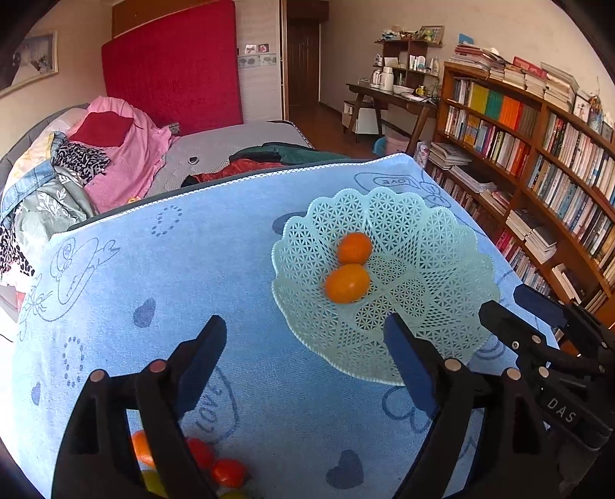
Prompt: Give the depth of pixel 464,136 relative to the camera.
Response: 47.6 in

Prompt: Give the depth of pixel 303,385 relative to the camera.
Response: 7.1 in

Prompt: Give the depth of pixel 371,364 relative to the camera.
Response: 6.1 in

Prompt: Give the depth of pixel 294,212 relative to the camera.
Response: 13.2 in

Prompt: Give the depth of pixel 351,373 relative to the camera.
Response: 5.4 in

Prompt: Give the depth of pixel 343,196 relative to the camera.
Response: 10.4 in

